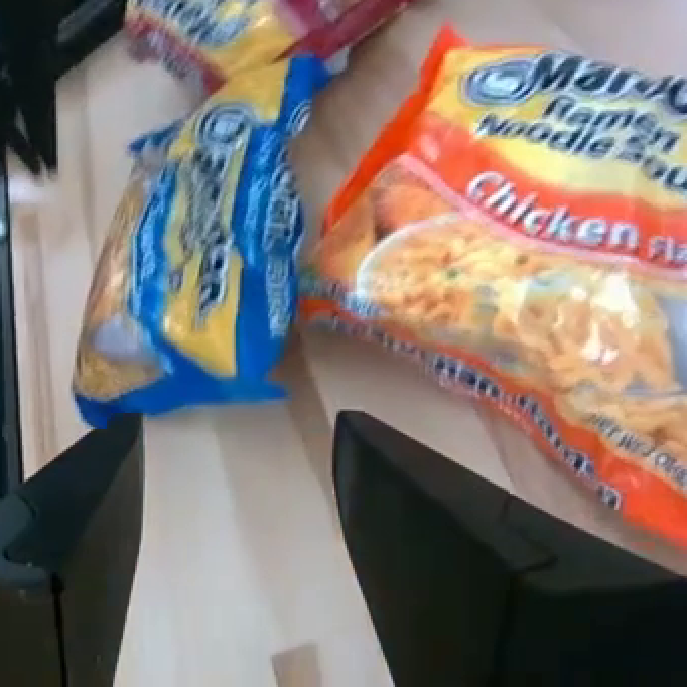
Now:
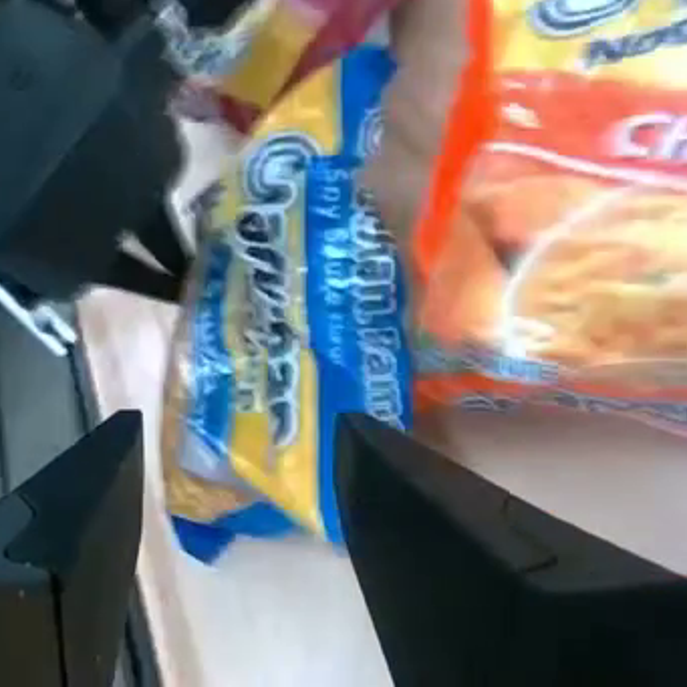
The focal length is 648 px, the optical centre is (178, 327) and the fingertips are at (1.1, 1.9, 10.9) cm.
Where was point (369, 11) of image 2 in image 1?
[338, 38]
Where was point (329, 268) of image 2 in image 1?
[251, 204]
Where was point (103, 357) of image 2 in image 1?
[28, 258]
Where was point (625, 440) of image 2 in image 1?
[405, 375]
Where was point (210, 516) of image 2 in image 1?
[114, 392]
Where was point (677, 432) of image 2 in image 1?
[431, 375]
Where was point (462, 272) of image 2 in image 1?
[350, 233]
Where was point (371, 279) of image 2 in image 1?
[278, 219]
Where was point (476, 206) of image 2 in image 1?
[377, 194]
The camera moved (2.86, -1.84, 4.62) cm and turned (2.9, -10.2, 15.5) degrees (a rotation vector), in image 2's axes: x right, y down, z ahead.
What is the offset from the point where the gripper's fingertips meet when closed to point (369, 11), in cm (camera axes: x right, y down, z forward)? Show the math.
In image 1: (338, 38)
Lens distortion: small
With the camera's turn undone = (338, 38) rotated by (-2.9, 10.2, -15.5) degrees = (377, 14)
Parallax in x = 377 − 369 = 8 px, too small to triangulate
Depth by eye ≈ 21.9 cm
Right of the camera = (x − centre x) × depth ÷ focal length = (369 − 178) × 21.9 ÷ 648 = 6.5 cm
Down from the camera = (y − centre y) × depth ÷ focal length = (11 − 327) × 21.9 ÷ 648 = -10.7 cm
Offset = (right, down, depth) − fingertips = (6.5, -10.7, 21.9) − (1.1, 1.9, 10.9) = (5.4, -12.6, 11.0) cm
Would the fingertips close on that exact spot? no
